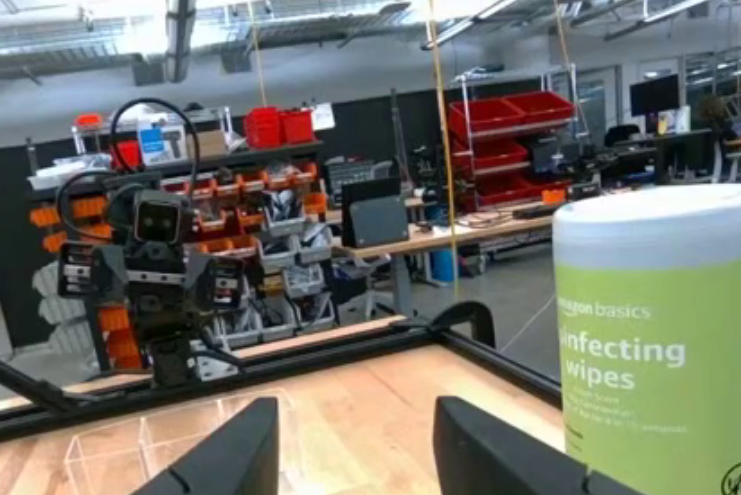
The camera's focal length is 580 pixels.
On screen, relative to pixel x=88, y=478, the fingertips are higher.
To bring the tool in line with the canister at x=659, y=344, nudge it right.
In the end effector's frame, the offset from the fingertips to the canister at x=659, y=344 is 17.6 cm to the right, 6.2 cm down and 18.1 cm forward.
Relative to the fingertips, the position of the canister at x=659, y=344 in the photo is higher.
